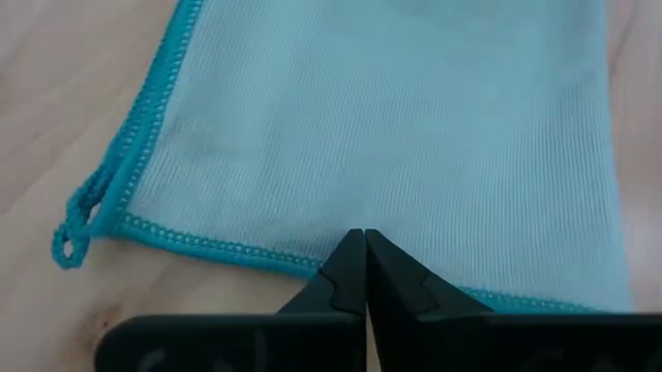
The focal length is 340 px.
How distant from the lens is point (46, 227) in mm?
95

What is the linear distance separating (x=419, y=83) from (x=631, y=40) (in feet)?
0.380

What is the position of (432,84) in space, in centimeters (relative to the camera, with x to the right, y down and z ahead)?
(3.9, -4.1, 13.0)

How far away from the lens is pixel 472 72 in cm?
13.5

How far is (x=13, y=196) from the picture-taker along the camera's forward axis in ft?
0.312

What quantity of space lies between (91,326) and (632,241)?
19.1 cm

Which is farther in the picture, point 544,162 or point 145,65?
point 544,162

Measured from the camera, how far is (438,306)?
0.197 ft

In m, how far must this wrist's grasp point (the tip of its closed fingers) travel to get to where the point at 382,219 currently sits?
0.012

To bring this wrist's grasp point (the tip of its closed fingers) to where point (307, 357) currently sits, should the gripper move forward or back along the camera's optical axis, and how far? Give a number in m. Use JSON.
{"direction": "back", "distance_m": 0.073}

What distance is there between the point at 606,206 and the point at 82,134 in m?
0.190

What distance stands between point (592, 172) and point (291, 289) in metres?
0.128

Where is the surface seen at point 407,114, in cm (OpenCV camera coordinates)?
(2.8, -2.8, 12.5)

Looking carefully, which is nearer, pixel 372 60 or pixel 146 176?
pixel 146 176

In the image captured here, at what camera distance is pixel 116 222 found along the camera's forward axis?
0.098 metres

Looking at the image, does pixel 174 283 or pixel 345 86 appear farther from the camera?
pixel 345 86

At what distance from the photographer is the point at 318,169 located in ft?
0.373

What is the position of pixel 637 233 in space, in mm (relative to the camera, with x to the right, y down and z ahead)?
(122, 18, 133)

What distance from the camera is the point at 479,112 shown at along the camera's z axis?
0.432ft

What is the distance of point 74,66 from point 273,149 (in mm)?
69

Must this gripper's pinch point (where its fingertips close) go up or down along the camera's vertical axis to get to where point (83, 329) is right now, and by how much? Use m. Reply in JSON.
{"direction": "down", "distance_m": 0.020}

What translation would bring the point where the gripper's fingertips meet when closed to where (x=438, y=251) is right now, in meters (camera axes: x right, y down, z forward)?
(0.026, 0.003, 0.006)

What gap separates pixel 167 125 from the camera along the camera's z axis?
108mm

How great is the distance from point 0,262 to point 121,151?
4.3 cm

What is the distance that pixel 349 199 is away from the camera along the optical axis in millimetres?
114
